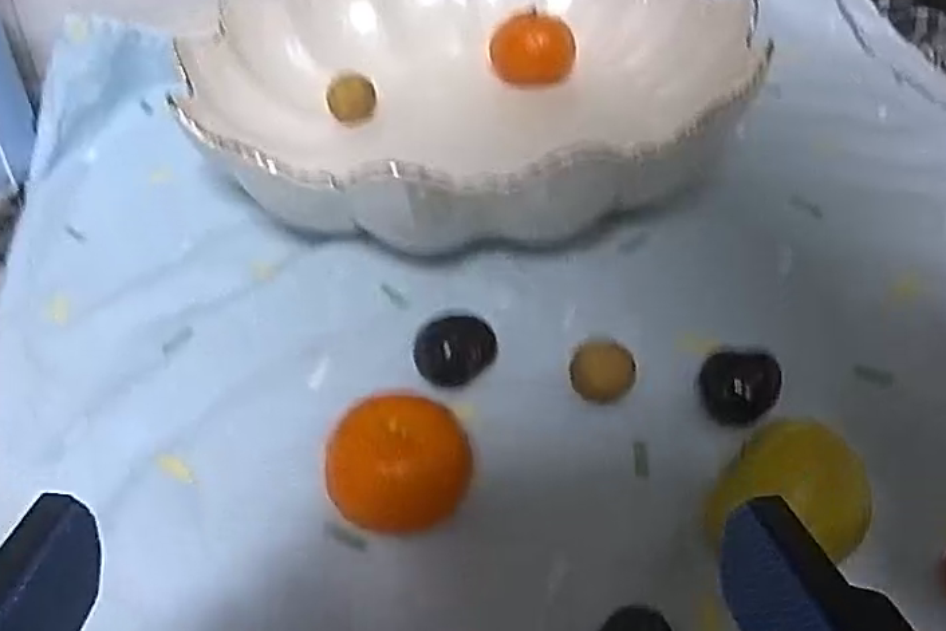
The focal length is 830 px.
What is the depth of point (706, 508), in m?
0.22
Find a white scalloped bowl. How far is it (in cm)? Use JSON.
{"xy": [428, 38], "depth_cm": 47.7}
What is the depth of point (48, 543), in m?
0.09
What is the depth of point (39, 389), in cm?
30.6
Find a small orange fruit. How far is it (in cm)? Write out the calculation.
Position in the image: (398, 454)
Endpoints: (324, 463), (472, 463)
Apparent size = 472 - 324 = 148 px
Actual size ≈ 4.3 cm
Depth = focal length × actual size / apparent size = 830 × 4.3 / 148 = 24.1 cm
